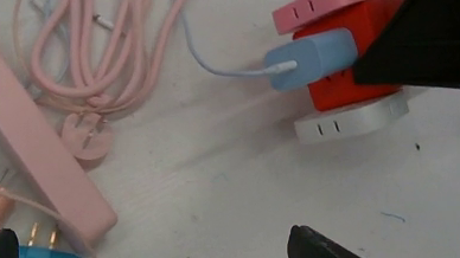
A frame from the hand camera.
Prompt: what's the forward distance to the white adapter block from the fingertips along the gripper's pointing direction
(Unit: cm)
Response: 12.6 centimeters.

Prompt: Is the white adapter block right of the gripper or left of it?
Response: Right.

